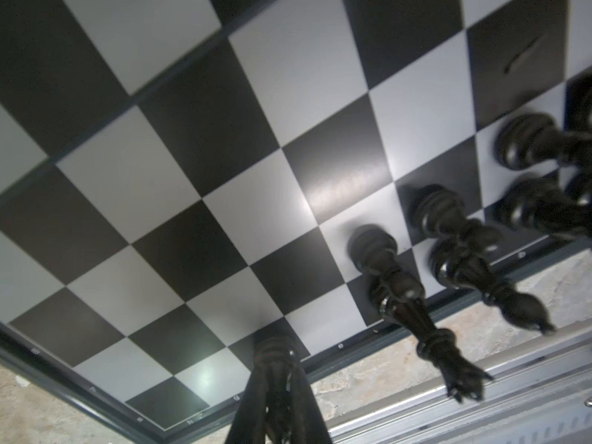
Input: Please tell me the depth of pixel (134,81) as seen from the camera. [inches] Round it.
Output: 2in
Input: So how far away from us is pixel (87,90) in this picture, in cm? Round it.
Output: 6cm
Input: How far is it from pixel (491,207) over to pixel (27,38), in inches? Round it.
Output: 6in
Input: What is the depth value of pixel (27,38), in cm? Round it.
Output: 5cm
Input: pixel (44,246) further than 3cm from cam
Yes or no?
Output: Yes
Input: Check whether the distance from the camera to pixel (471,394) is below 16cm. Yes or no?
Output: Yes
